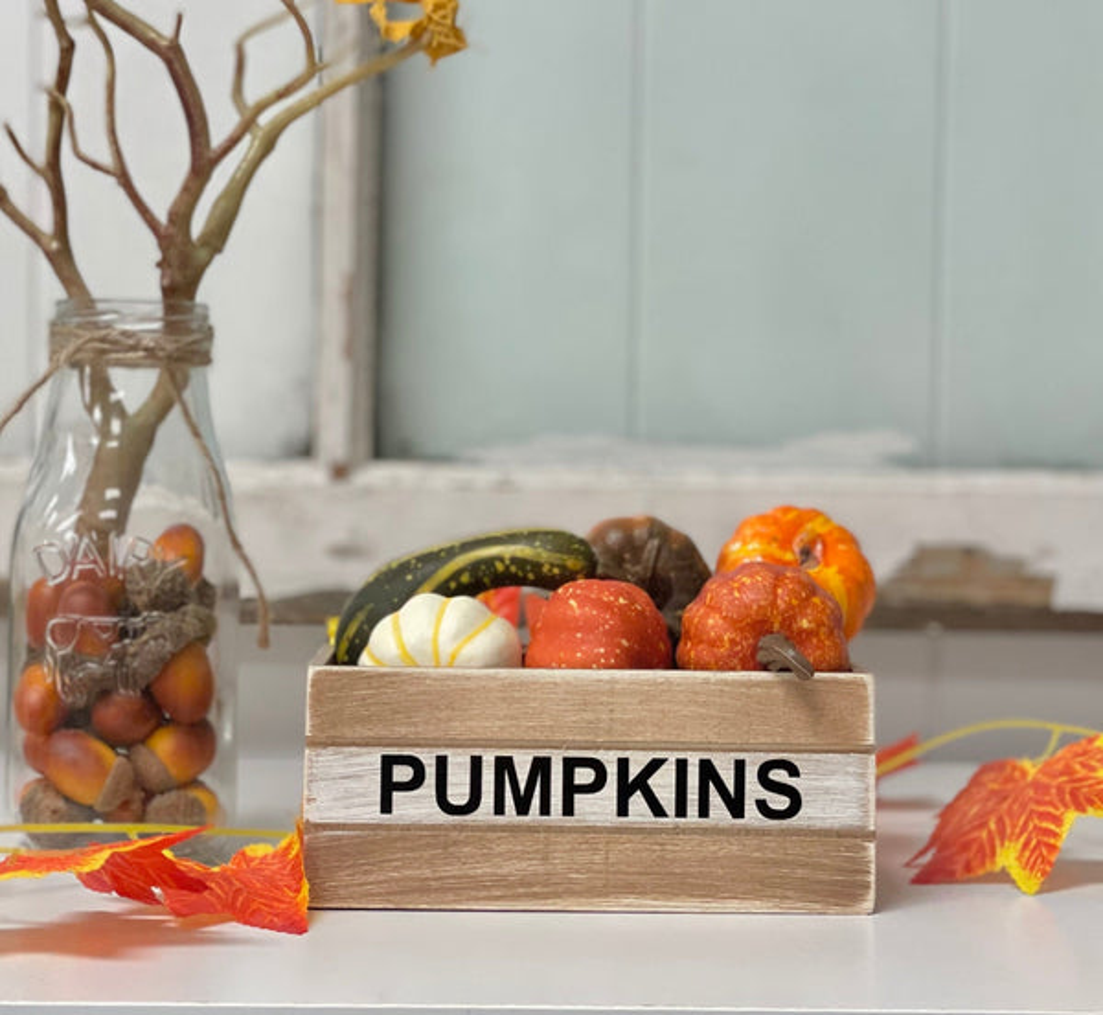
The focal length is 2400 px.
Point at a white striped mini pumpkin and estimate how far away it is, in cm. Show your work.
Location: (443, 635)
Opposite edges: (372, 635), (517, 635)
Span in pixels = 517 - 372 = 145 px
Actual span ≈ 5.2 cm
Depth = focal length * actual span / span in pixels = 2400 * 5.2 / 145 = 86.1 cm
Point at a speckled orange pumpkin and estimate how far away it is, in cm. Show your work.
Location: (761, 616)
Opposite edges: (682, 622), (841, 616)
Span in pixels = sqrt((841 - 682)^2 + (622 - 616)^2) = 159 px
Actual span ≈ 5.6 cm
Depth = focal length * actual span / span in pixels = 2400 * 5.6 / 159 = 84.5 cm
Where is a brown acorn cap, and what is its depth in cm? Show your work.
Location: (50, 806)
Opposite edges: (19, 798), (90, 817)
Span in pixels = sqrt((90 - 19)^2 + (817 - 798)^2) = 73 px
Actual span ≈ 2.8 cm
Depth = focal length * actual span / span in pixels = 2400 * 2.8 / 73 = 92.1 cm
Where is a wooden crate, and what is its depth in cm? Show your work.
Location: (591, 791)
Opposite edges: (309, 786), (872, 797)
Span in pixels = sqrt((872 - 309)^2 + (797 - 786)^2) = 563 px
Actual span ≈ 19.8 cm
Depth = focal length * actual span / span in pixels = 2400 * 19.8 / 563 = 84.4 cm
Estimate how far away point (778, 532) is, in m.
0.943
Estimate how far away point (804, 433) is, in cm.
120.9
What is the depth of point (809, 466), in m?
1.207
